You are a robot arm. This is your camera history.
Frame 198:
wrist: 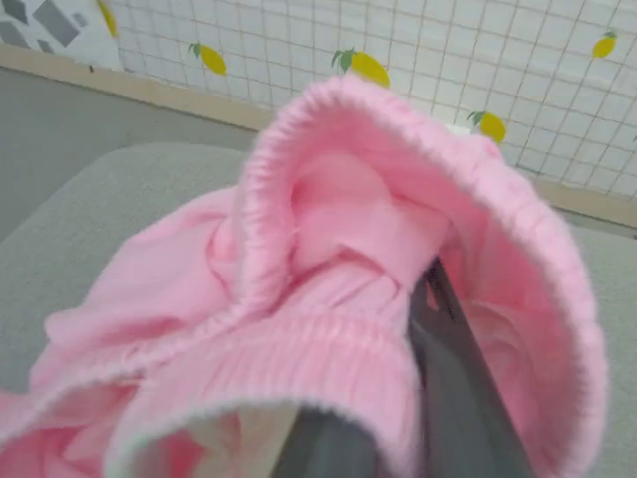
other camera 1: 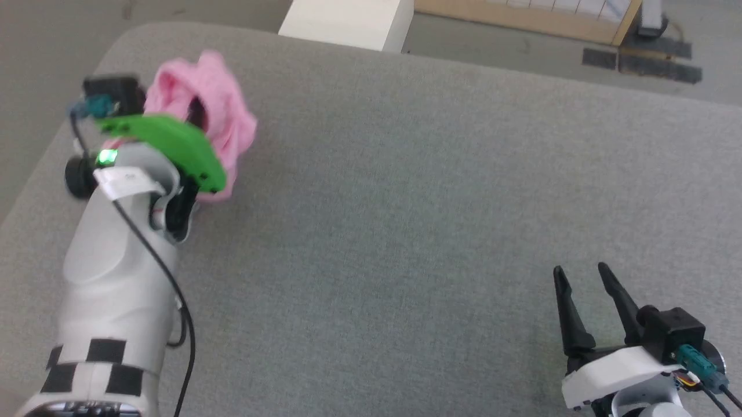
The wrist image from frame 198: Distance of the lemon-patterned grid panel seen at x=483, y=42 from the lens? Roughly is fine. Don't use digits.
twenty-five inches

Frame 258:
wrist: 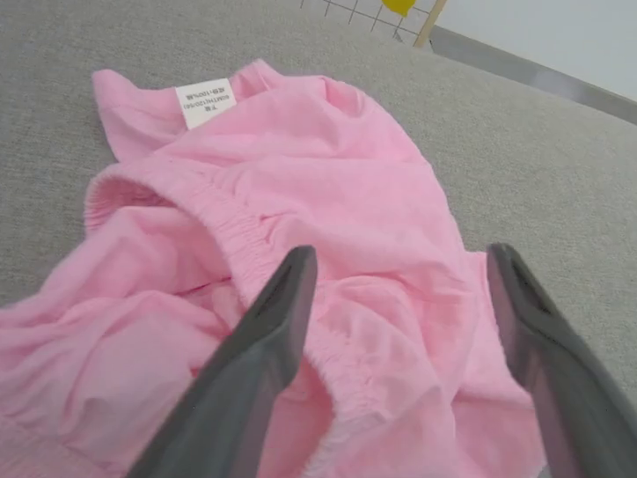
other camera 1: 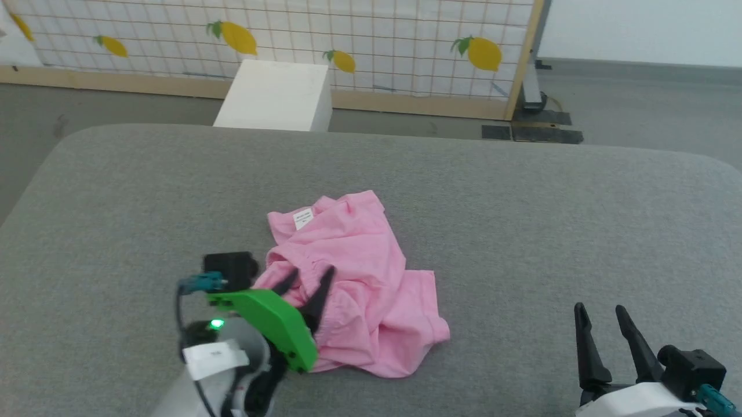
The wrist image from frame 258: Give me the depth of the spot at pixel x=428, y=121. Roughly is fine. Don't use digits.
twelve inches

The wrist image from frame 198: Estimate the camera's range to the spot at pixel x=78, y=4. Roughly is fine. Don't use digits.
thirty-four inches

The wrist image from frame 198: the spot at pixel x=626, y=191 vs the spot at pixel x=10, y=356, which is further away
the spot at pixel x=626, y=191

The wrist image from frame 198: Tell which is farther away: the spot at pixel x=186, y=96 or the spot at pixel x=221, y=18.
the spot at pixel x=186, y=96

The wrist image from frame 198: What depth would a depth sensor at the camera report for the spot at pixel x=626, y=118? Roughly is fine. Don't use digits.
twenty-five inches

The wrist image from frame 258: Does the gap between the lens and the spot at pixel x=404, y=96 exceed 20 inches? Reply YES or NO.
NO

